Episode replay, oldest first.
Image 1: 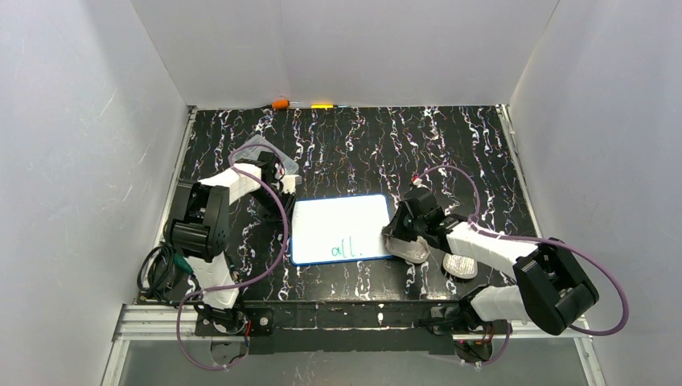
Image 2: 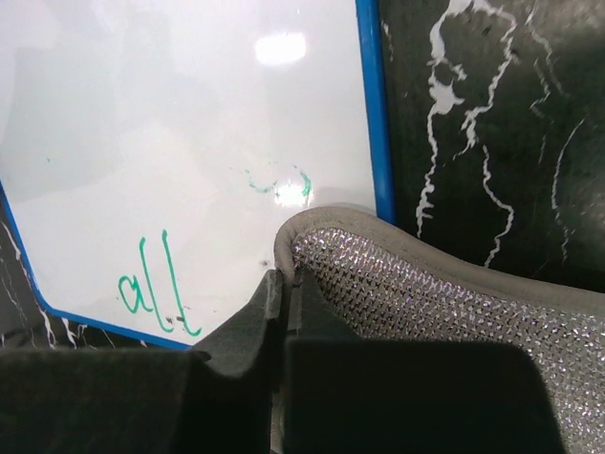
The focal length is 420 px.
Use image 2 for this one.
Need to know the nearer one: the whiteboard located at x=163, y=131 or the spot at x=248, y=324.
the spot at x=248, y=324

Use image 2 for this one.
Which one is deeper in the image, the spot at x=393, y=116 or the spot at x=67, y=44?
the spot at x=67, y=44

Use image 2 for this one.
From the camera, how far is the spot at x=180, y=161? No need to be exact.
roughly 20 centimetres

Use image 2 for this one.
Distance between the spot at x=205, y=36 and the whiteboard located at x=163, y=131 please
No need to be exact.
roughly 5 centimetres

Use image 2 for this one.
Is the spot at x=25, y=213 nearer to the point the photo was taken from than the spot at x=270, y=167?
no

